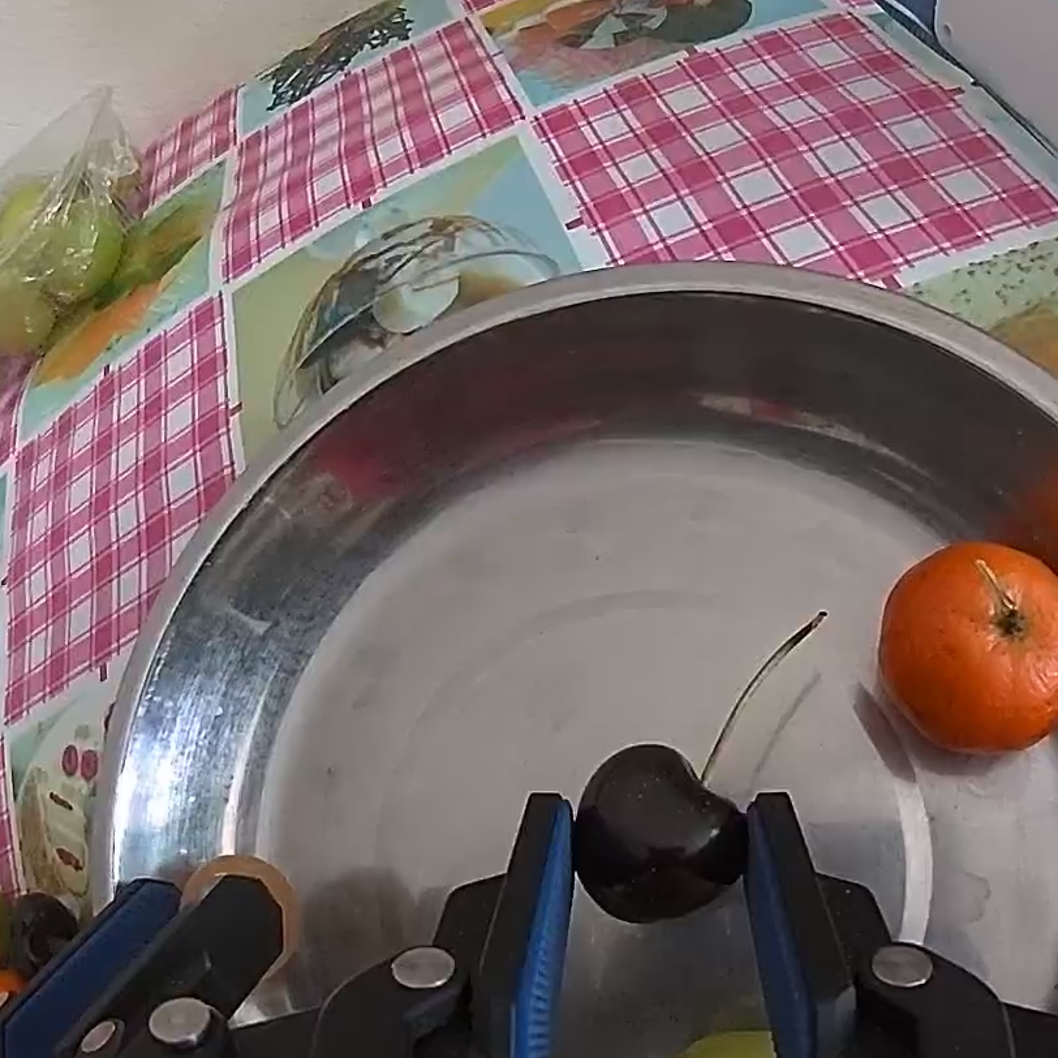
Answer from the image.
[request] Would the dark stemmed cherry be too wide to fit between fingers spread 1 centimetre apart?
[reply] Yes.
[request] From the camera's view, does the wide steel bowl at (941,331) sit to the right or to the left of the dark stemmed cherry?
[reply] Right.
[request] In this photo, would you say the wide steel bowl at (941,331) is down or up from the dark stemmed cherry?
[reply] Up.
